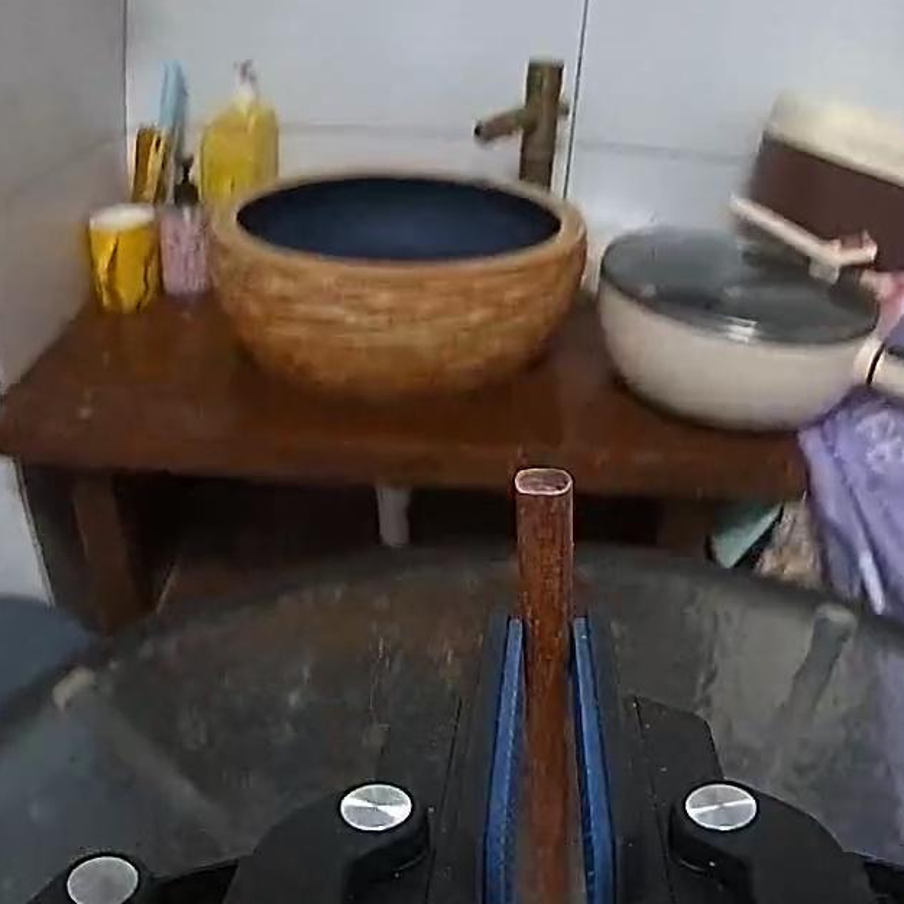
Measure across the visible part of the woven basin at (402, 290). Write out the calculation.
True size ~ 35.6 cm
Opposite edges: (210, 285), (579, 285)
Size in pixels = 579 - 210 = 369 px
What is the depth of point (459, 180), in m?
1.033
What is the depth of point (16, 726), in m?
0.433
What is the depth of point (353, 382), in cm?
79.3
